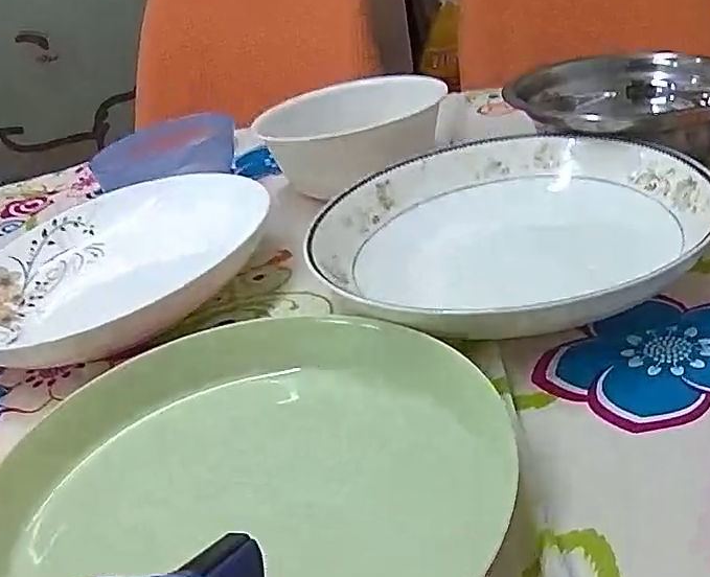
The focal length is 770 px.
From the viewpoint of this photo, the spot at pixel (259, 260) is 0.397 meters away.
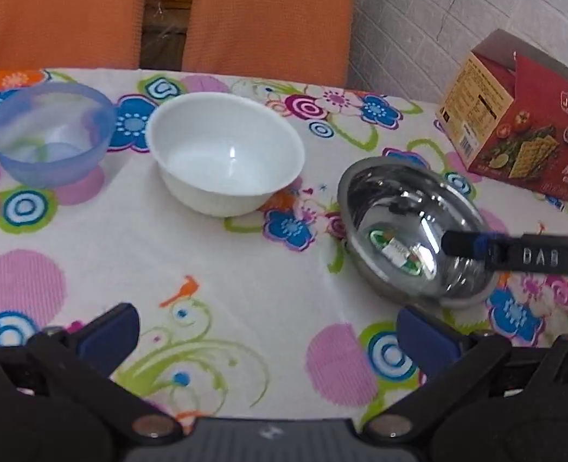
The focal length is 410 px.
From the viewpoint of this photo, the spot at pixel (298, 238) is 0.302 meters away.
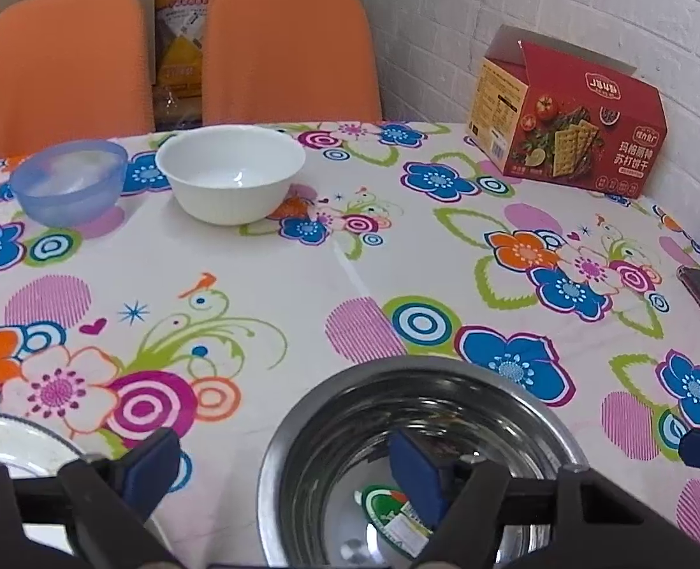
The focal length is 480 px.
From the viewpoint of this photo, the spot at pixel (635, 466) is 0.237 meters away.
